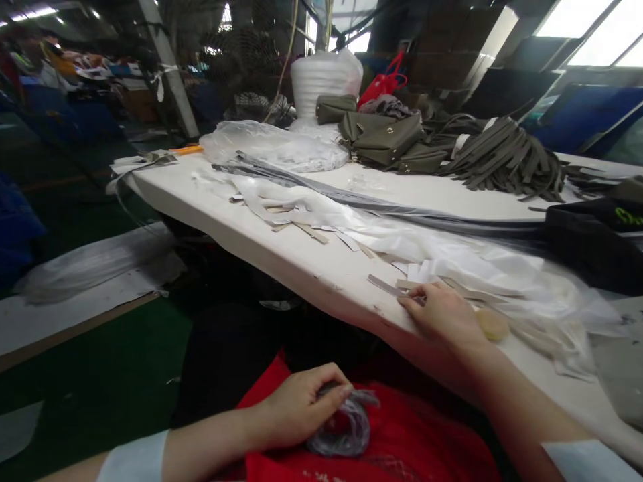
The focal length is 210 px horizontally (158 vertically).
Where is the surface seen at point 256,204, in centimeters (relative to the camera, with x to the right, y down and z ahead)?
(-18.2, -13.6, 57.5)

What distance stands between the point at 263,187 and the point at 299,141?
0.349 metres

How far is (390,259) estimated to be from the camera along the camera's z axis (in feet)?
1.573

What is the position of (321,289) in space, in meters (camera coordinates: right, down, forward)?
(-0.002, 0.131, 0.434)

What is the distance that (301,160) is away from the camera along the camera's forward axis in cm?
79.6

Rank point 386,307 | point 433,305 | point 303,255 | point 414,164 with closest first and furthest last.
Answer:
point 433,305
point 386,307
point 303,255
point 414,164

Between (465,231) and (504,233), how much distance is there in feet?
0.282

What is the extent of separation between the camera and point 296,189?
0.599 m

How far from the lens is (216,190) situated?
64.2cm

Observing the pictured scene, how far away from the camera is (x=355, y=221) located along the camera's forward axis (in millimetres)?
540

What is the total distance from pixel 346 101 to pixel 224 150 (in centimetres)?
70.1

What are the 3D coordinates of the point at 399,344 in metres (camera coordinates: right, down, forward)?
(0.147, 0.260, 0.407)

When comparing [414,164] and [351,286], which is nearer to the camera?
[351,286]

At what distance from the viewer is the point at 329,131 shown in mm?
969

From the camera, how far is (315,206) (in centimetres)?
55.8

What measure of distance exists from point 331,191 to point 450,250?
390 millimetres

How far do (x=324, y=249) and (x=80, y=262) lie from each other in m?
1.373

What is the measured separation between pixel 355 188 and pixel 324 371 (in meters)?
0.645

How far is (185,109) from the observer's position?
823 mm

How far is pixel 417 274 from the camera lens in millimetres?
445

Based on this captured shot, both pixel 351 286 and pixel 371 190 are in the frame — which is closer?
pixel 351 286

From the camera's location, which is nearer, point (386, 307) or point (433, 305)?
point (433, 305)

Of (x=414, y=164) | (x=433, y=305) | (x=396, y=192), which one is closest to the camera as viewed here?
(x=433, y=305)
